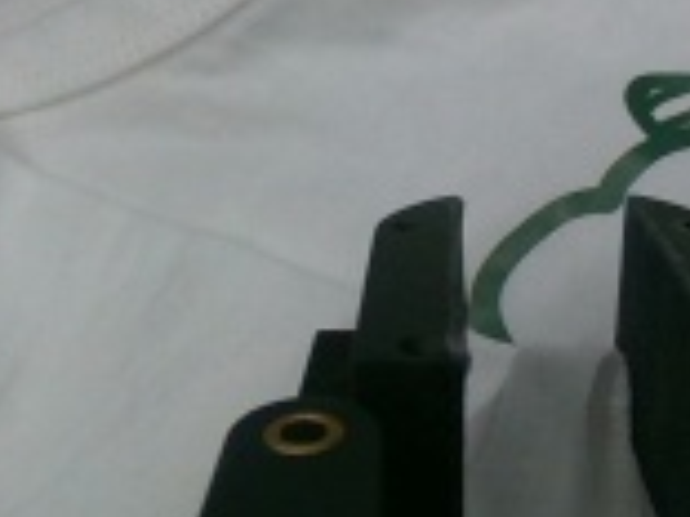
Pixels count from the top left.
The distance from the camera to point (37, 274) comes out to 5.6 inches.
The segment joining point (37, 274) and the T-shirt at (184, 260) has a length of 0.8 inches.
Between point (220, 104) and point (643, 465), the distance is 3.3 inches.
Seen from the camera, of point (643, 465) and point (220, 104) the further one is point (220, 104).
The distance between the lens and the T-shirt at (184, 260) is 5.4 inches.
The distance between the lens and point (603, 15) is 5.7 inches.
